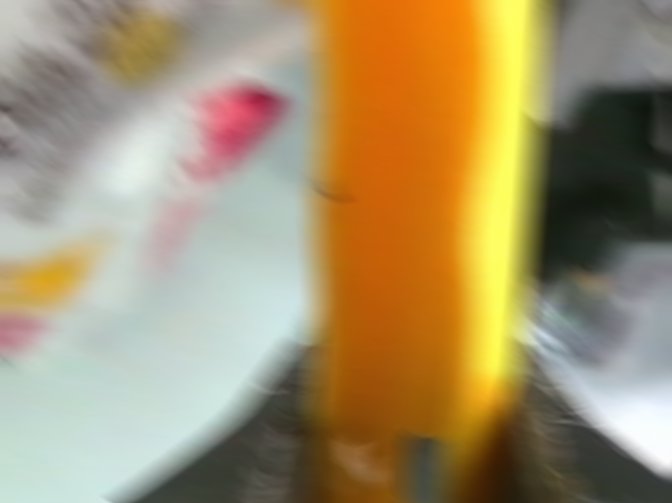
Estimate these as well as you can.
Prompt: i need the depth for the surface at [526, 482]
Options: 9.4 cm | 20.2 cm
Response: 9.4 cm

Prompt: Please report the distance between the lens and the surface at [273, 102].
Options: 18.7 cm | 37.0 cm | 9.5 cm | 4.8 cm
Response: 37.0 cm

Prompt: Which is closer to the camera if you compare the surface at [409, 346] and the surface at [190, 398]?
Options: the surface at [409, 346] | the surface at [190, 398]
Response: the surface at [409, 346]

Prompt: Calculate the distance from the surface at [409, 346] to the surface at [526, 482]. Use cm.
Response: 2.0 cm

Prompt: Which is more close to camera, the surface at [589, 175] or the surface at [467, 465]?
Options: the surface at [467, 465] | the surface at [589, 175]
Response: the surface at [467, 465]

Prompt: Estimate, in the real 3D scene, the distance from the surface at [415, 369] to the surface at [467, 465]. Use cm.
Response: 1.4 cm

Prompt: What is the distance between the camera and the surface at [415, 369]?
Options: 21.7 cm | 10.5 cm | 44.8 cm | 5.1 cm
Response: 10.5 cm

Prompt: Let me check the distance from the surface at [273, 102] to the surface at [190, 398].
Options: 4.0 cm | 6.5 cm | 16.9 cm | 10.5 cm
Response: 16.9 cm

